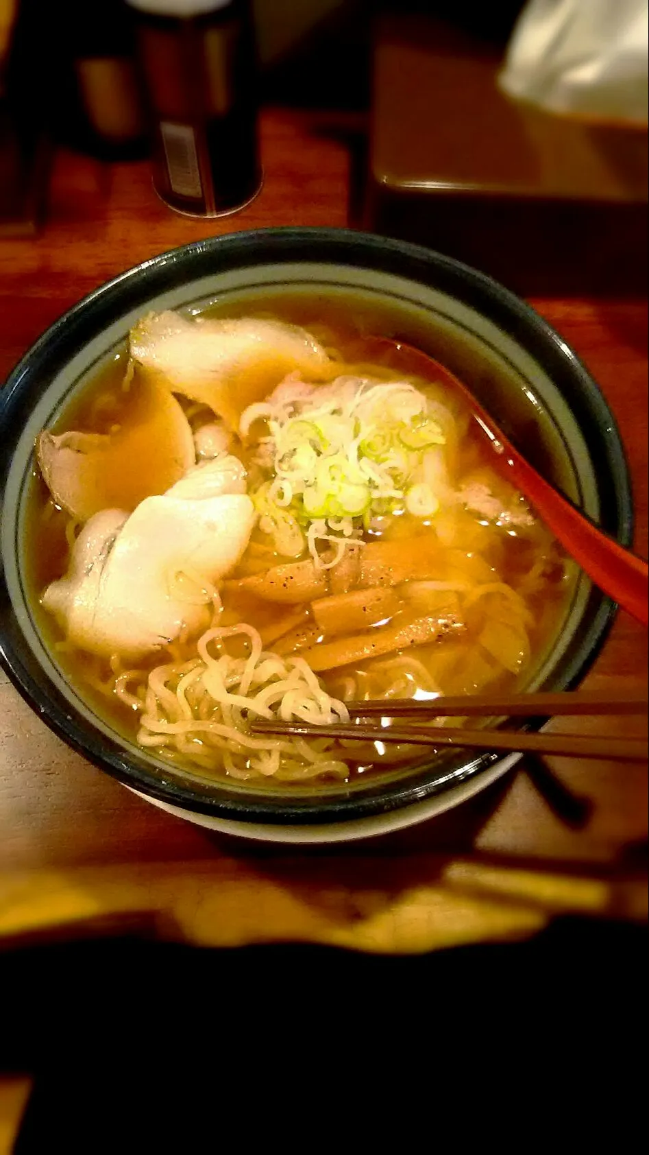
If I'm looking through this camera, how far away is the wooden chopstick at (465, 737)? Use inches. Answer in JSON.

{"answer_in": 12.8}

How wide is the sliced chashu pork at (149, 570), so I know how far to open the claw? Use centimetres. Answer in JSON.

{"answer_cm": 5.5}

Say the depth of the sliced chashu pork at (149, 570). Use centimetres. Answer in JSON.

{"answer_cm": 40.4}

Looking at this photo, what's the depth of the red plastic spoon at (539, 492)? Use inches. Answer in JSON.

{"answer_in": 16.1}

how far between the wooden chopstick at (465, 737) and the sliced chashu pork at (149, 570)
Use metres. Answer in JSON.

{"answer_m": 0.141}

